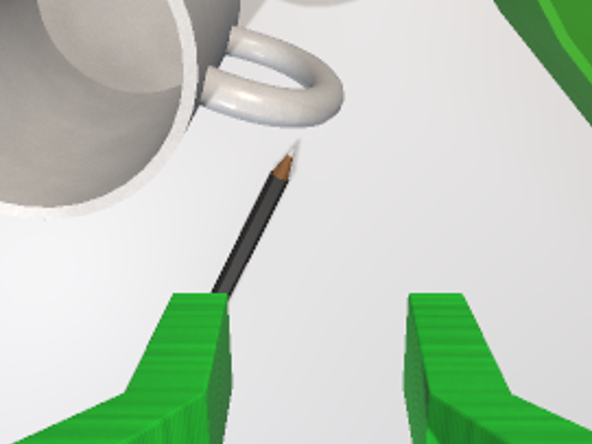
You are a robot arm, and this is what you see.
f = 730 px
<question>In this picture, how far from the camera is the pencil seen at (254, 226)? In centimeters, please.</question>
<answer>It's roughly 28.3 cm from the lens.</answer>
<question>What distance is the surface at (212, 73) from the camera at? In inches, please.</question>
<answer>6.8 in.</answer>
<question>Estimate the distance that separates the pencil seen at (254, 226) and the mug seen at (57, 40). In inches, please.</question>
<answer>Close to 3.9 in.</answer>
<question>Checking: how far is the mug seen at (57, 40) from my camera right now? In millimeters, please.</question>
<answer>It's about 258 mm away.</answer>
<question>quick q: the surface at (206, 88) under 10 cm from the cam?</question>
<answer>no</answer>
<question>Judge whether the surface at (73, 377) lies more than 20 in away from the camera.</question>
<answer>no</answer>
